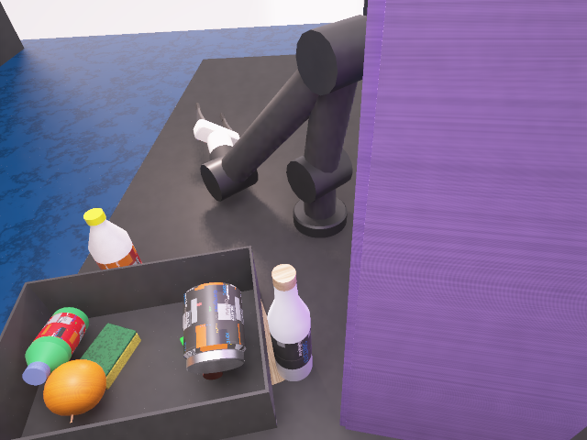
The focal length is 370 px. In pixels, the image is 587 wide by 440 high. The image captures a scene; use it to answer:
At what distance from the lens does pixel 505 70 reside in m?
0.185

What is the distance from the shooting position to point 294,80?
62.2cm

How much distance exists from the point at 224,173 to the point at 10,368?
0.508 metres

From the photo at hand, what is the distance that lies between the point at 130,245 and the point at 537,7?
64.7cm

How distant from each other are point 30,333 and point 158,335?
0.198 meters

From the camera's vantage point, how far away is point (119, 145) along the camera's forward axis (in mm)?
2479

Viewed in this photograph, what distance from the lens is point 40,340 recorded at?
0.545 m

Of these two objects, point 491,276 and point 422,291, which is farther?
point 422,291

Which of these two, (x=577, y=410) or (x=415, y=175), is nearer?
(x=415, y=175)

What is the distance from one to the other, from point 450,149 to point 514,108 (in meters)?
0.037

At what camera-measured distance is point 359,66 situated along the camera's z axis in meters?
0.558

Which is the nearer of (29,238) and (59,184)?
(29,238)

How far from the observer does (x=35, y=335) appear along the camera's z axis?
2.043 ft

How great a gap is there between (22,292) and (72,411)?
8.68 inches

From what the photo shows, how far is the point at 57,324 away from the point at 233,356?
0.295 m

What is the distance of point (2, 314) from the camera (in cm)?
150.6

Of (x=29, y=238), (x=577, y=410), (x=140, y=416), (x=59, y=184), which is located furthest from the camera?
(x=59, y=184)

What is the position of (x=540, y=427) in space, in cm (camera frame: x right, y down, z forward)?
(28.1, 23.6, 42.5)

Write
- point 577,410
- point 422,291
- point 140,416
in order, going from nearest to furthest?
point 422,291
point 577,410
point 140,416

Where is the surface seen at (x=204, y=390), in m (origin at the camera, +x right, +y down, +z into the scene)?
(-0.141, 0.269, 0.590)

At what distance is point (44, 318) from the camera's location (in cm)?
65.4

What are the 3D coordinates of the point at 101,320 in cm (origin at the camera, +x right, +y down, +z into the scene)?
(-35.9, 18.8, 69.9)

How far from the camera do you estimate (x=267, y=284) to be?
743mm
